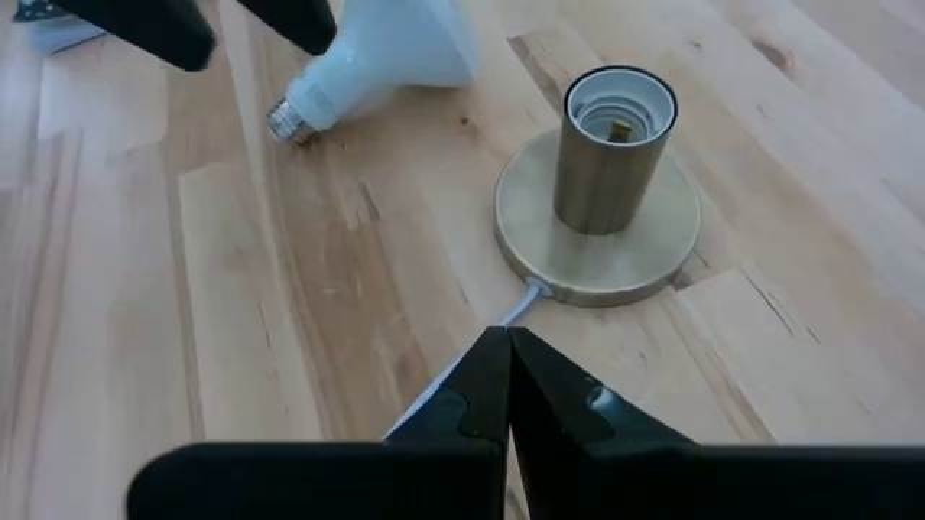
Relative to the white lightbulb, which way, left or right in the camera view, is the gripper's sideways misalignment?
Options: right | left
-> right
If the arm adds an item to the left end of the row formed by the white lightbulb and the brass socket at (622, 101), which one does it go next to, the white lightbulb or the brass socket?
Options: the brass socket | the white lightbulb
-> the white lightbulb
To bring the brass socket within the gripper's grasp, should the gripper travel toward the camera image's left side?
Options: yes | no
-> no
